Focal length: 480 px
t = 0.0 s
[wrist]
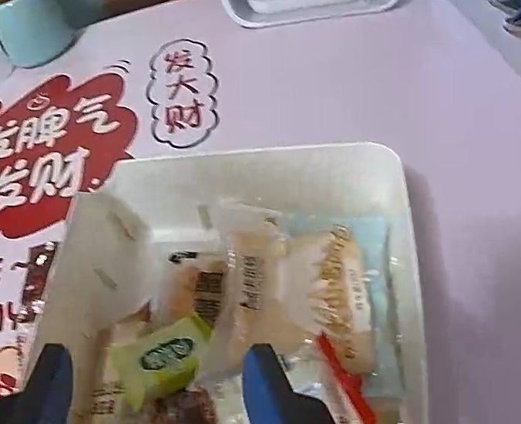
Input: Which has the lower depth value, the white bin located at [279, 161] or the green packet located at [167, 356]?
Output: green packet
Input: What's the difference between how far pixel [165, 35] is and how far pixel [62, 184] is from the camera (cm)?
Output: 15.9
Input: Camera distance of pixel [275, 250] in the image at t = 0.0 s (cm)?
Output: 30.9
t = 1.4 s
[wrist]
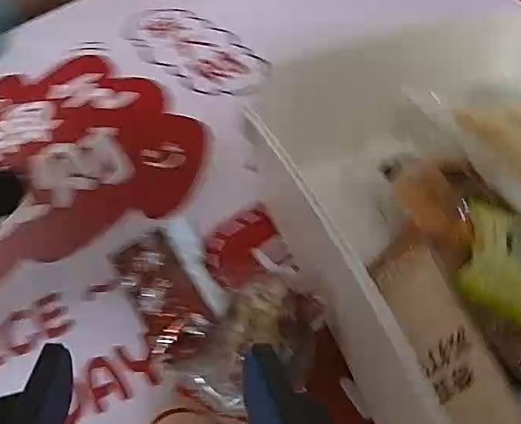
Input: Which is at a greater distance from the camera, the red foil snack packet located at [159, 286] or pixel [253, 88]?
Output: pixel [253, 88]
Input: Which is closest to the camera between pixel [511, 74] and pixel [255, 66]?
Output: pixel [511, 74]
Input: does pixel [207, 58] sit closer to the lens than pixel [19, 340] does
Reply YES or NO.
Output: NO.
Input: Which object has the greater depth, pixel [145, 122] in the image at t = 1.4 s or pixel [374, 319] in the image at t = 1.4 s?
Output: pixel [145, 122] in the image at t = 1.4 s
